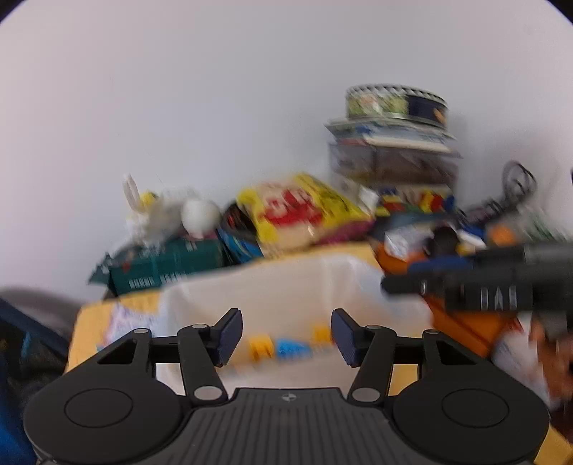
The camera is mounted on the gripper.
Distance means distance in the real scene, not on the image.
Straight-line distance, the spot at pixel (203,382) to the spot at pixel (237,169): 0.67 meters.
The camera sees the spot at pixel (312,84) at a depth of 0.63 meters.
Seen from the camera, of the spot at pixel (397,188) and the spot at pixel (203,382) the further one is the spot at pixel (397,188).
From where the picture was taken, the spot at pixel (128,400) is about 0.05 meters away.
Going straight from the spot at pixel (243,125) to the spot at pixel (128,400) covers 0.69 meters.
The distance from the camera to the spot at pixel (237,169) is 0.67 meters.
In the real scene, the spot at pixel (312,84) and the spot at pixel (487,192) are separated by 0.55 meters, point to point.
